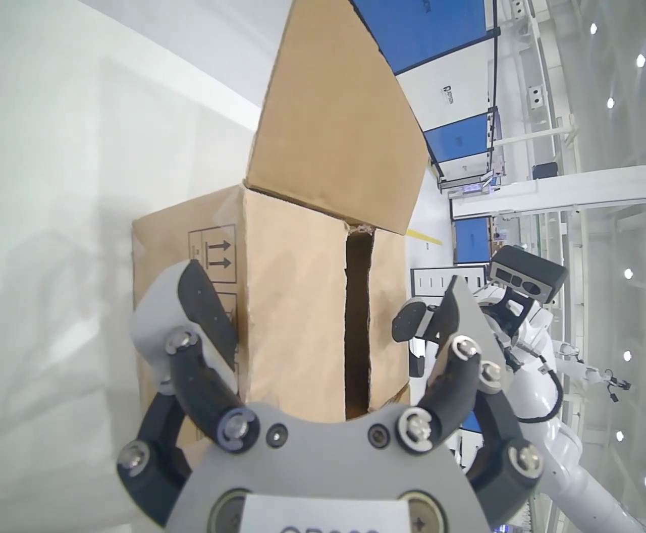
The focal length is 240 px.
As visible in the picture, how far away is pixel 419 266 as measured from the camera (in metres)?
3.64

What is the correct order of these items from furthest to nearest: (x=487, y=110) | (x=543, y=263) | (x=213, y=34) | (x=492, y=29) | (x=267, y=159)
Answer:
(x=487, y=110) → (x=492, y=29) → (x=213, y=34) → (x=543, y=263) → (x=267, y=159)

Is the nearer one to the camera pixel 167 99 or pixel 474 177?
pixel 167 99

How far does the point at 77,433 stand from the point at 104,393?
3.2 centimetres

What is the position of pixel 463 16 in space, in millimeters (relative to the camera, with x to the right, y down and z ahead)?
(1129, -2120, 1851)

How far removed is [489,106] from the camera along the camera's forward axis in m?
3.03

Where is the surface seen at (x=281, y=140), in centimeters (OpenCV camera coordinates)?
(-2.7, -7.0, 13.2)

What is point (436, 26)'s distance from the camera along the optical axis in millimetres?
1970

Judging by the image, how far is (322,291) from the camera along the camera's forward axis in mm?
191

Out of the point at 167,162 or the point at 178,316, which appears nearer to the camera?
the point at 178,316

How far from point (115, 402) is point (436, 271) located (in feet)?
10.60

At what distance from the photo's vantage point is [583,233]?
5879 mm

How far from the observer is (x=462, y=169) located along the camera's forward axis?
509.8cm

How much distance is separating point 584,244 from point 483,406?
8803mm

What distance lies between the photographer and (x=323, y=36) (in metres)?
0.12

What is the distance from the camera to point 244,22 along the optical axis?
1.09m

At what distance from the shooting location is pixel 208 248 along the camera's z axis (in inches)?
5.46

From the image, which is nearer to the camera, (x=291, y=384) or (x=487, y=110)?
(x=291, y=384)

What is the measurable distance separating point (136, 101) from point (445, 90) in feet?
11.76

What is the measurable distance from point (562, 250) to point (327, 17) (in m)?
9.06

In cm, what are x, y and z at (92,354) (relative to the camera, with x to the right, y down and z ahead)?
(-19.3, 7.1, 18.5)

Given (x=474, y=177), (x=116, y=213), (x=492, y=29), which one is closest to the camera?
(x=116, y=213)

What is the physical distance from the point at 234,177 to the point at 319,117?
0.20 meters
